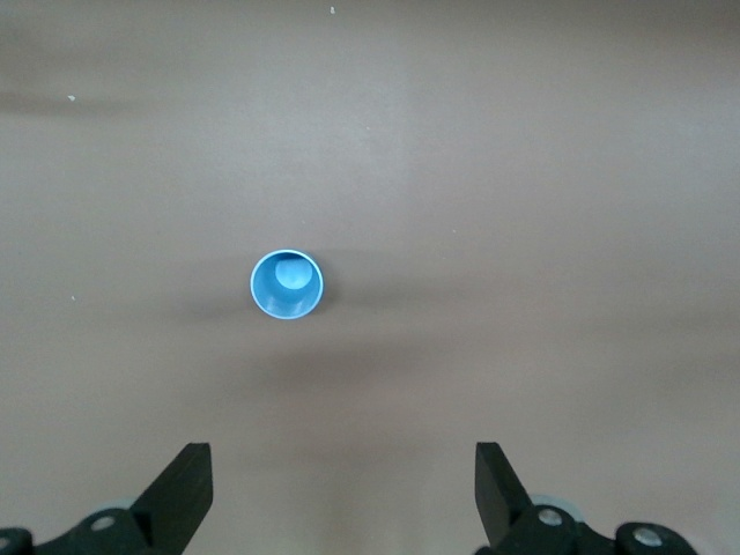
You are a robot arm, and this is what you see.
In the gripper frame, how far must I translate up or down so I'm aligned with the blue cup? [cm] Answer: Looks like 2.4 centimetres up.
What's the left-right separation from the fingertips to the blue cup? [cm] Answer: 10.7 centimetres left, approximately.
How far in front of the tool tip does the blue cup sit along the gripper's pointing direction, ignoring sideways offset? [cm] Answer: Something like 43.6 centimetres.
